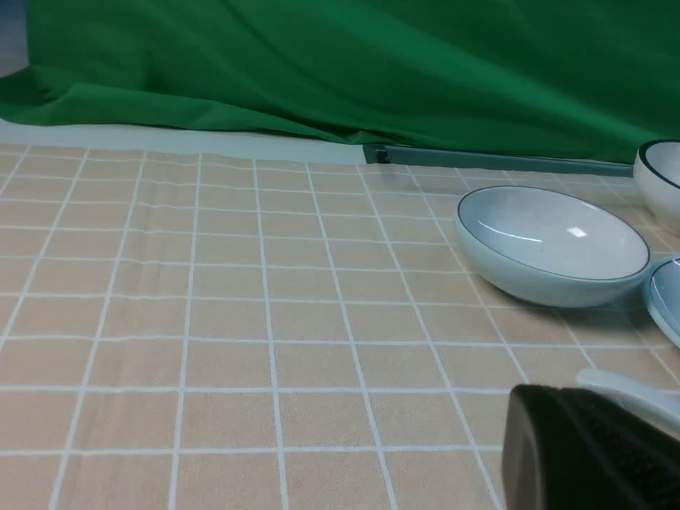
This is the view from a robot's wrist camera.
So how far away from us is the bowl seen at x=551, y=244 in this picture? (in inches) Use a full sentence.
Looking through the camera, the bowl seen at x=551, y=244 is about 19.7 in away.
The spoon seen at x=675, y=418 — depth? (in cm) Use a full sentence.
The spoon seen at x=675, y=418 sits 35.6 cm from the camera.
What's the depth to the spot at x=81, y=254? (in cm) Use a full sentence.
Along the camera's viewing axis, the spot at x=81, y=254 is 41.5 cm out.
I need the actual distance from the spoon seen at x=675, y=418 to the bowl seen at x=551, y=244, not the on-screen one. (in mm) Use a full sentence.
From the spoon seen at x=675, y=418 to the bowl seen at x=551, y=244 it is 174 mm.
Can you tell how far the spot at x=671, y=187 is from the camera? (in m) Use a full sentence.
Relative to the camera, the spot at x=671, y=187 sits at a depth of 0.512 m.
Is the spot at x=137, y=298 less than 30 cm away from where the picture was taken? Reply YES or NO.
NO
